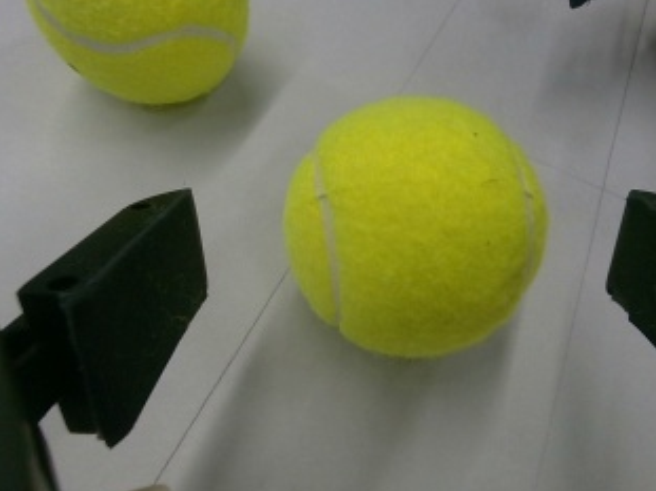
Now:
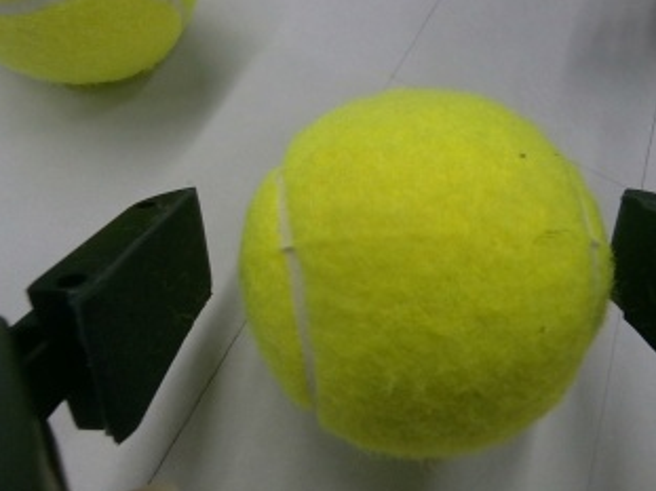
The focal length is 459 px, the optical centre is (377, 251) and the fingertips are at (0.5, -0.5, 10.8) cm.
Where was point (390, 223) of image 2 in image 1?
[387, 174]
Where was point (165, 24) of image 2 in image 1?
[224, 58]
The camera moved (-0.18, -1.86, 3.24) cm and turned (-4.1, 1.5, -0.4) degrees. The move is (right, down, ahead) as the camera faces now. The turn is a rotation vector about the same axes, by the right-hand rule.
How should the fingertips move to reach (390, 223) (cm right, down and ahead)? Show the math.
Same point in image 1: (387, 174)
Lens distortion: small
Corrected for the turn = (387, 174) rotated by (4.1, -1.5, 0.4) degrees = (376, 140)
Disparity in y = 140 − 223 = -83 px
Pixels from centre = 140 − 251 = -111 px
Depth = (focal length × move down − pixels from centre × move ahead) ÷ disparity = (459 × (-1.86) − (-111) × 3.24) ÷ (-83) = (-853.74 − (-359.64)) ÷ (-83) = -494.1 ÷ (-83) = 6.0 cm
Right of the camera = (x − centre x) × depth ÷ focal length = (390 − 377) × 6.0 ÷ 459 = 0.2 cm
Down from the camera = (y − centre y) × depth ÷ focal length = (223 − 251) × 6.0 ÷ 459 = -0.4 cm
Offset = (right, down, depth) − fingertips = (0.2, -0.4, 6.0) − (0.5, -0.5, 10.8) = (-0.3, 0.1, -4.8) cm
Between the fingers? maybe
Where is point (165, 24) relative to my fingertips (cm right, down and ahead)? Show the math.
Same point in image 1: (224, 58)
Lens distortion: small
Corrected for the turn = (224, 58) rotated by (4.1, -1.5, 0.4) degrees = (207, 15)
Disparity in x = 207 − 165 = 42 px
Pixels from centre = 207 − 377 = -170 px
Depth = (focal length × move right − pixels from centre × move ahead) ÷ disparity = (459 × (-0.18) − (-170) × 3.24) ÷ 42 = (-82.62 − (-550.8)) ÷ 42 = 468.18 ÷ 42 = 11.1 cm
Right of the camera = (x − centre x) × depth ÷ focal length = (165 − 377) × 11.1 ÷ 459 = -5.1 cm
Down from the camera = (y − centre y) × depth ÷ focal length = (24 − 251) × 11.1 ÷ 459 = -5.5 cm
Offset = (right, down, depth) − fingertips = (-5.1, -5.5, 11.1) − (0.5, -0.5, 10.8) = (-5.6, -5.0, 0.3) cm
Between the fingers? no
